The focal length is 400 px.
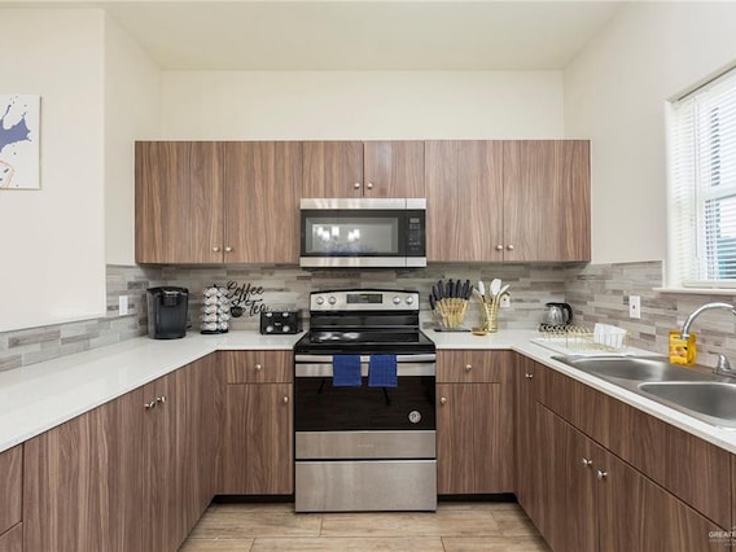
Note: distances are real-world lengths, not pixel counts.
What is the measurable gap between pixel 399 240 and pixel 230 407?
4.40 feet

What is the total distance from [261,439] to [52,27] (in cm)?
246

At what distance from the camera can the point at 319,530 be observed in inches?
79.9

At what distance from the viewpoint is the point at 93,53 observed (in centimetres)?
216

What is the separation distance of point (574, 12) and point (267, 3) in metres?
1.63

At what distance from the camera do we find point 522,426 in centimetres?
209

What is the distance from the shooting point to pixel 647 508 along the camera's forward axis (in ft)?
3.76

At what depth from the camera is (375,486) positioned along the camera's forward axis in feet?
7.04

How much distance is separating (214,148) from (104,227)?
0.77 metres

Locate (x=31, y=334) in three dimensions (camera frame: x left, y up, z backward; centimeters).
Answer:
(137, -24, -165)

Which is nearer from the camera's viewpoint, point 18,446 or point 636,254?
point 18,446

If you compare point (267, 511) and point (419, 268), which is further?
point (419, 268)

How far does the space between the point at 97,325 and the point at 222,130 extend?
1.50 metres

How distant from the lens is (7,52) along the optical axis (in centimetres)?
213

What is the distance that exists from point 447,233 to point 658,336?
1.19 metres

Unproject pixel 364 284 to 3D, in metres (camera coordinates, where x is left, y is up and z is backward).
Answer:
(0.02, -0.06, -2.81)

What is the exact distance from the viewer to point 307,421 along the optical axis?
7.13 feet

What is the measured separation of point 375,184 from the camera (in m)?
2.49

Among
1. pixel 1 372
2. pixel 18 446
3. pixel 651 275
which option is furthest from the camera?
pixel 651 275

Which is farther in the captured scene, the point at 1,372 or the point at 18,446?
the point at 1,372

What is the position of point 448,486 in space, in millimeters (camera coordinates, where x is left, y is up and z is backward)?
(-439, -1141, -2193)

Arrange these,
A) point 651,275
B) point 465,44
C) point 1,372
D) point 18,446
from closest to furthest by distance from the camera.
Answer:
point 18,446 < point 1,372 < point 651,275 < point 465,44

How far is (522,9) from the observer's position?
84.7 inches
